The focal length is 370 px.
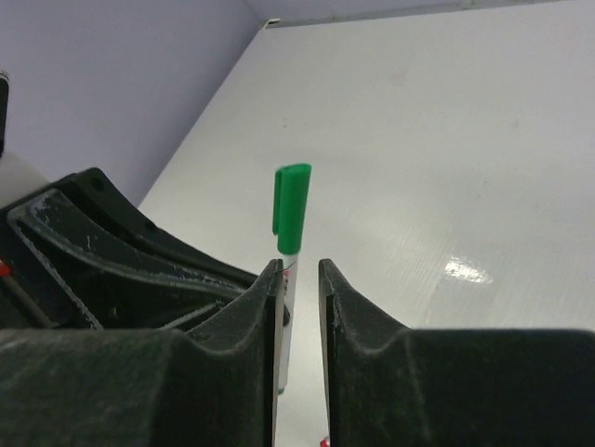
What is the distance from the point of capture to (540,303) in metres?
0.284

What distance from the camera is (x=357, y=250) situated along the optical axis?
1.274ft

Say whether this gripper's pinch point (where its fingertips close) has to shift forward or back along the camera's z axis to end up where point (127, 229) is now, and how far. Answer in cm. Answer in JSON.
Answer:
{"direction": "forward", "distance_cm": 2.3}

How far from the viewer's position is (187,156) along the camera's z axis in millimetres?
649

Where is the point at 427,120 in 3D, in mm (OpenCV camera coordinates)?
(143, -124, 421)

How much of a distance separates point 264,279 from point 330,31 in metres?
0.595

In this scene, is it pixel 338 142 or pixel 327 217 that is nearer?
pixel 327 217

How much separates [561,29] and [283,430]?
1.646 ft

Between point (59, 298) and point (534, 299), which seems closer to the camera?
point (59, 298)

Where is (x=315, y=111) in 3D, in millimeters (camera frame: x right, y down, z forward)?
(17, -169, 528)

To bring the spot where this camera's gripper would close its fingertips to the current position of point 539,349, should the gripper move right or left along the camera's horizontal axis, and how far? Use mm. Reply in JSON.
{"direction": "right", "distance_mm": 23}

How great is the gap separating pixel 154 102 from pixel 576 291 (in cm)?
67.4

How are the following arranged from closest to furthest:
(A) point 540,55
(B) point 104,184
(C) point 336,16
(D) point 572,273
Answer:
(B) point 104,184 < (D) point 572,273 < (A) point 540,55 < (C) point 336,16

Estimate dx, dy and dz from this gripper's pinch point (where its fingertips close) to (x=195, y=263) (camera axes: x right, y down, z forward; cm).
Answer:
(-5.2, 0.1, 3.1)

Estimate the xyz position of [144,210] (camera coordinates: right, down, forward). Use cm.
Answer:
(-27.9, -3.1, 63.8)

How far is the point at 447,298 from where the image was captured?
0.321 meters

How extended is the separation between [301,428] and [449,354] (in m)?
0.342

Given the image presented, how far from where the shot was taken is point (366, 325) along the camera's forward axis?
81 mm

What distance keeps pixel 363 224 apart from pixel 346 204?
37 mm

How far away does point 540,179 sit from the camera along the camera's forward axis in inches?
12.88

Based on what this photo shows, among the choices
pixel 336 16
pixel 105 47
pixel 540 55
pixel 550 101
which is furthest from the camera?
pixel 336 16

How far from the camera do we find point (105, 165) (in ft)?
2.067

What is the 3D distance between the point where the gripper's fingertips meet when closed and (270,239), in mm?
310

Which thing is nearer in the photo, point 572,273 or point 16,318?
point 16,318

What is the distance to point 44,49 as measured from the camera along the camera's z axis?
20.66 inches

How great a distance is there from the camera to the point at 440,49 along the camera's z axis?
1.514ft

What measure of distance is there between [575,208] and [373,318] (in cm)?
30.5
